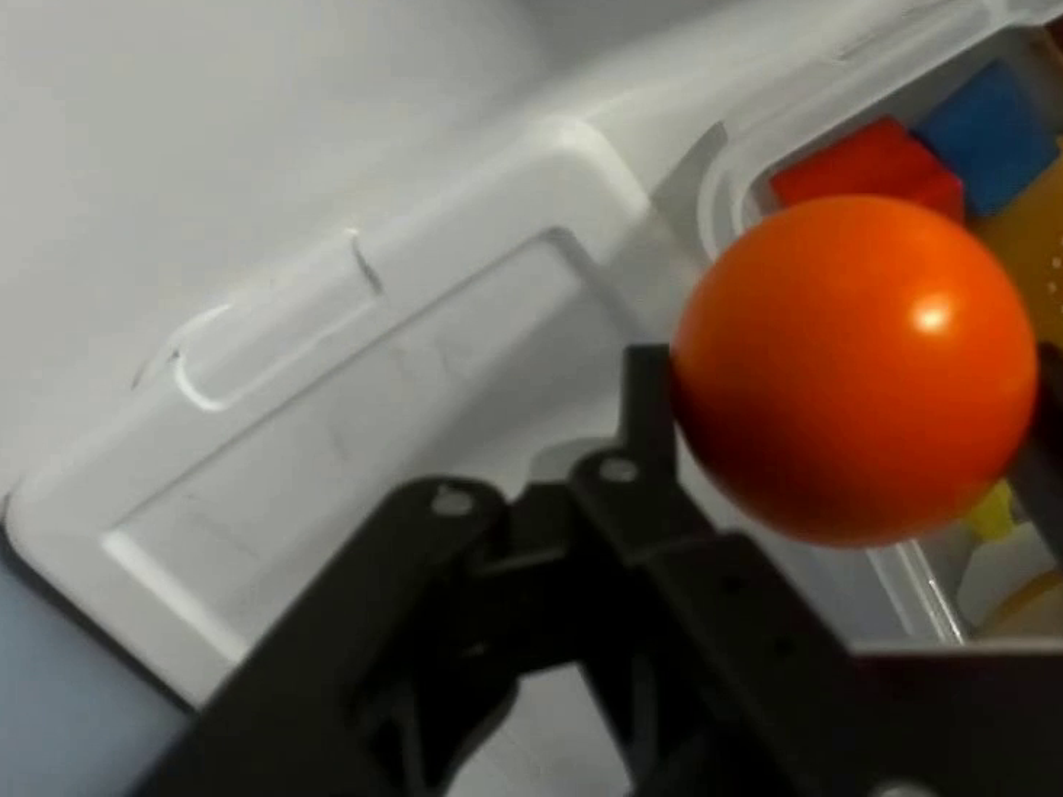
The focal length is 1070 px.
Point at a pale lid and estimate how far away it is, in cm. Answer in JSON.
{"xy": [299, 462], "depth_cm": 31.4}
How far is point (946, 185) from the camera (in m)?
0.29
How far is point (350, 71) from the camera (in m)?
0.29
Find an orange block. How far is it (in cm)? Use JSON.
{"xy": [857, 392], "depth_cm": 13.9}
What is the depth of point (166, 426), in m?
0.30
